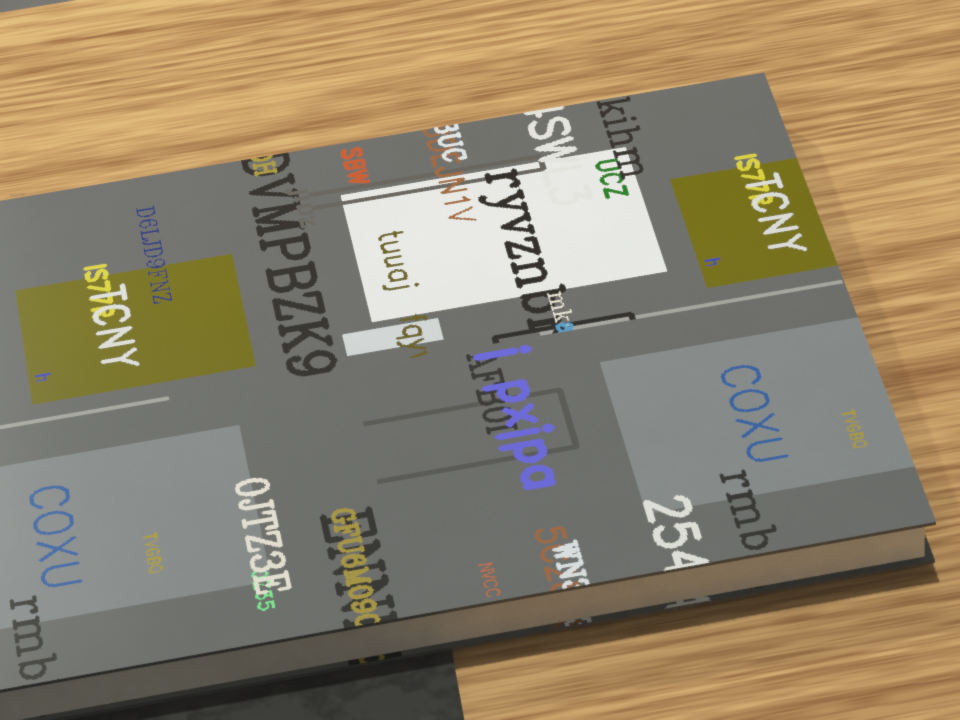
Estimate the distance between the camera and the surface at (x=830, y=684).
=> ~82.8cm
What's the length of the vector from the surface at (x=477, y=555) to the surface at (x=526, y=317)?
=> ~7.5cm
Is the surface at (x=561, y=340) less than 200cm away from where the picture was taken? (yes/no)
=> yes
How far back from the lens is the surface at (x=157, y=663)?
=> ~82.5cm
